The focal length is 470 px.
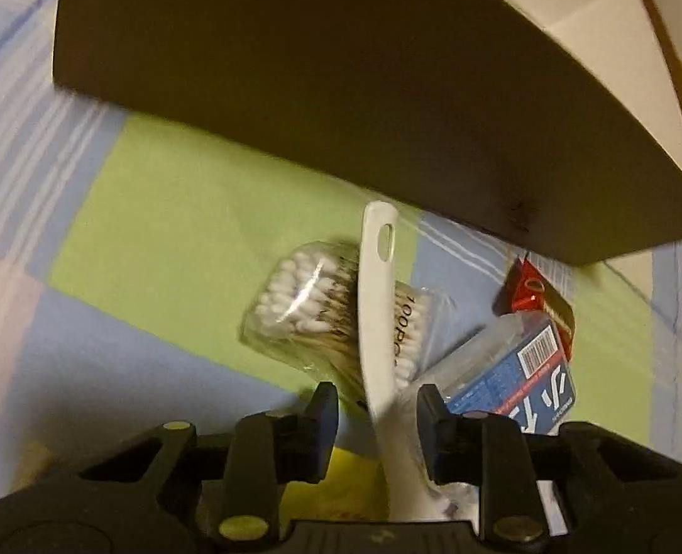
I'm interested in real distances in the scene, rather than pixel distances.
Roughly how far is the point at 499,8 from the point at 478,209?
134mm

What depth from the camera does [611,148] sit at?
0.510ft

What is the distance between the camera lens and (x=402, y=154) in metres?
0.182

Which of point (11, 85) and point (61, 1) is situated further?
point (11, 85)

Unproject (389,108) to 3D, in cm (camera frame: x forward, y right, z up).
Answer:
(15.3, 1.6, 5.8)

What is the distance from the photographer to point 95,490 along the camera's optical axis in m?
0.064

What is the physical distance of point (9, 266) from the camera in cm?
13.2

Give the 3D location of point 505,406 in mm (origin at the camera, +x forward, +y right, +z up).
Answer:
(183, 68, -54)

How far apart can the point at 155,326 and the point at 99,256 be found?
32 mm

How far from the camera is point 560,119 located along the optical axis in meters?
0.145

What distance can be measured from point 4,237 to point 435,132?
6.31 inches

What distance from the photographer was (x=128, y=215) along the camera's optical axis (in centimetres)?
15.9

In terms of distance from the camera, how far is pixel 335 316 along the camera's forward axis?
0.168 metres

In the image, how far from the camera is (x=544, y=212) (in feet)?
0.726

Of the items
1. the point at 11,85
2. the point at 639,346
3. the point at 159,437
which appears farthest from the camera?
the point at 639,346

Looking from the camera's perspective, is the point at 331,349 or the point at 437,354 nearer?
the point at 331,349

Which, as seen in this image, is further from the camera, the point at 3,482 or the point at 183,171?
the point at 183,171

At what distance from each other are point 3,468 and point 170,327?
81 mm

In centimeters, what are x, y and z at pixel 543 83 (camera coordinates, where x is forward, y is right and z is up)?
(12.9, 6.3, 6.1)

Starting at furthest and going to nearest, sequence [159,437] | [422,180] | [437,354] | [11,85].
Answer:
[437,354]
[422,180]
[11,85]
[159,437]

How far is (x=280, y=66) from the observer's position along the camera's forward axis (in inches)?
5.33

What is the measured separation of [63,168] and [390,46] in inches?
4.80

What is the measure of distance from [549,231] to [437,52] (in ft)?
0.512
